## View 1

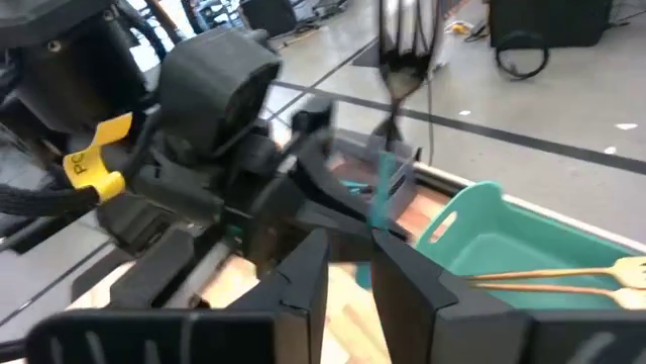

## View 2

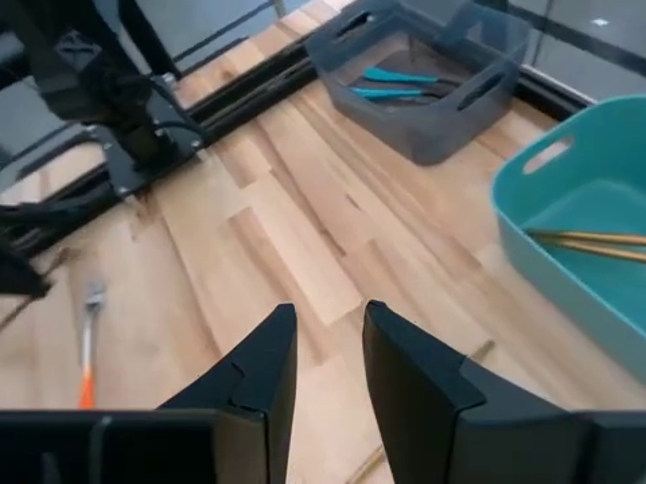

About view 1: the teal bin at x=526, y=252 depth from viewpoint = 37.1 cm
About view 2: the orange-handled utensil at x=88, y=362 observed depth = 41.6 cm
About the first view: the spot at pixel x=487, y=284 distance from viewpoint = 34.8 cm
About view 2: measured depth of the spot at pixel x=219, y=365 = 7.0 cm
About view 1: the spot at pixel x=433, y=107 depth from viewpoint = 203.3 cm
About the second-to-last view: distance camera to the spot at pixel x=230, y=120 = 15.2 cm
